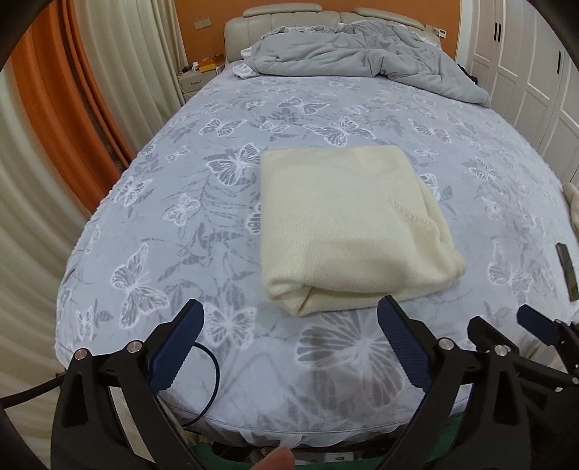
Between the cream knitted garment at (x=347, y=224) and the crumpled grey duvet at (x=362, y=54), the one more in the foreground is the cream knitted garment.
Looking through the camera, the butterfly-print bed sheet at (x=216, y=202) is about 357mm away.
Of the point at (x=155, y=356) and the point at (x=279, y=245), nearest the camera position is the point at (x=155, y=356).
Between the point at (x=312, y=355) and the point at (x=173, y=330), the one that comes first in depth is the point at (x=173, y=330).
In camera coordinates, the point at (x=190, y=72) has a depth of 1415mm.
